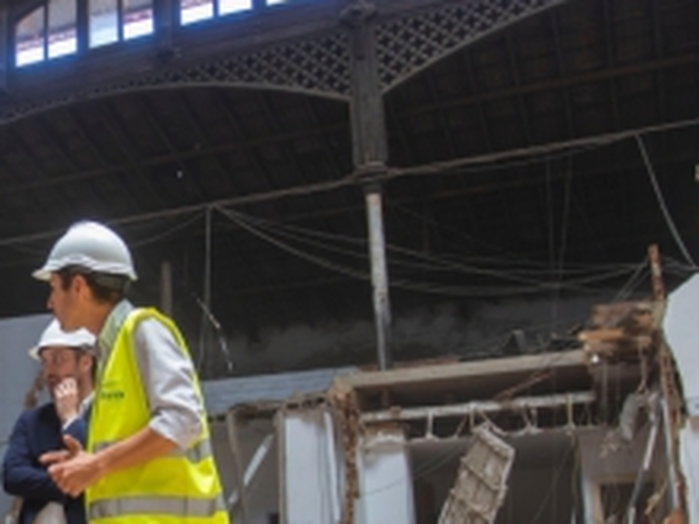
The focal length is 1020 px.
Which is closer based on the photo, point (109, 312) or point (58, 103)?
point (109, 312)

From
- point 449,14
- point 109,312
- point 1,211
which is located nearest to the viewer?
point 109,312

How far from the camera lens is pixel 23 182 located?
19873 mm

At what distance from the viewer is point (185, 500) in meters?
2.42

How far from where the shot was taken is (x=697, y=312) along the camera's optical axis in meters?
11.0

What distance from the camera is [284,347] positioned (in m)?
24.6

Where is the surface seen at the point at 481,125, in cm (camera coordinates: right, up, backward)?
(214, 233, -1948)

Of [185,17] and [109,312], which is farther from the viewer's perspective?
[185,17]

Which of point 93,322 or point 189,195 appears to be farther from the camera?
point 189,195

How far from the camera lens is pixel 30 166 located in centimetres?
1955

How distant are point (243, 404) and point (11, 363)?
193 inches

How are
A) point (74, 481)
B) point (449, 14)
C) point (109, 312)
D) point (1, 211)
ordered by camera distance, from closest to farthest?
point (74, 481), point (109, 312), point (449, 14), point (1, 211)

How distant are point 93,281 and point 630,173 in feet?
62.1

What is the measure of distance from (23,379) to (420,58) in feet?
28.4

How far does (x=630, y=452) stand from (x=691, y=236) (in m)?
9.31

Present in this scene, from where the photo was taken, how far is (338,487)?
14.7 meters

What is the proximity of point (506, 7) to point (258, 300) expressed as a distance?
9903 mm

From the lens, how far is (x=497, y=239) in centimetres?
2288

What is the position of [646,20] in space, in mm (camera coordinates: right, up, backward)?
(4278, 3567, -17625)

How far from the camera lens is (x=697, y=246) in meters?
22.9

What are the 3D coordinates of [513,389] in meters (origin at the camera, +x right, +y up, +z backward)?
(2.12, -1.78, -14.70)

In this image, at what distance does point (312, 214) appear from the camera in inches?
838

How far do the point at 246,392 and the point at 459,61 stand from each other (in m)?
7.22
